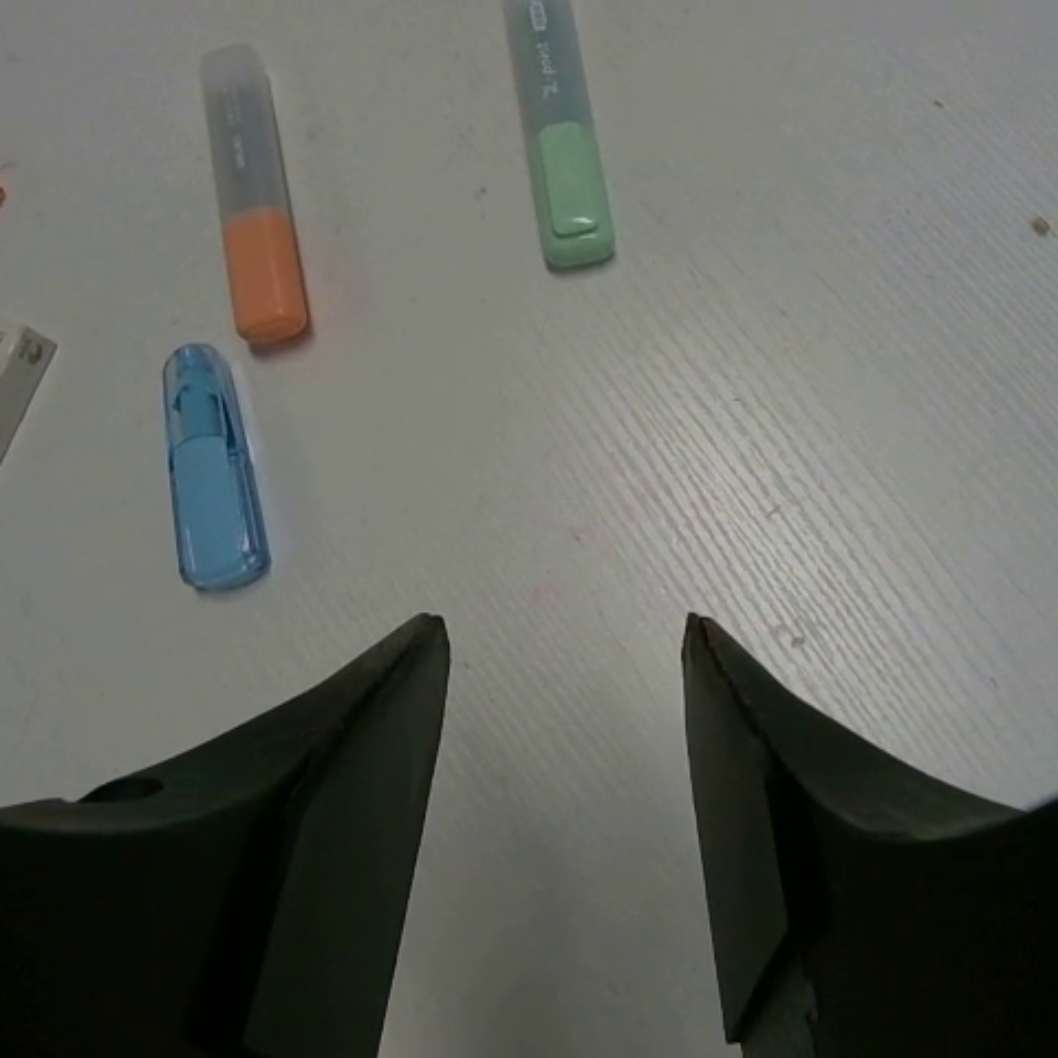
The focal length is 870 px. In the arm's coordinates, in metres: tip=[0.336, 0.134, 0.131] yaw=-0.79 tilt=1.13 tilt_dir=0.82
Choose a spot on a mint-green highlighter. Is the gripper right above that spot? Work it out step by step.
Mint-green highlighter: at (558, 122)
Where the gripper would land: (615, 686)
Error right in the image ≈ -0.017 m
Error up in the image ≈ 0.186 m
Image right, in the arm's axes = (cos(yaw), sin(yaw)) = (cos(-0.79), sin(-0.79)) = (0.704, -0.710)
Image up, in the arm's axes = (-sin(yaw), cos(yaw)) = (0.710, 0.704)
Move = error right × image right + error up × image up = -0.017 × (0.704, -0.710) + 0.186 × (0.710, 0.704) = (0.120, 0.143) m
Goal = tip + move = (0.336, 0.134) + (0.120, 0.143) = (0.456, 0.277) m
Distance to move = √(0.120² + 0.143²) = 0.187 m
Lined up (within 0.02 m)? 0.187 ≥ 0.02, so no
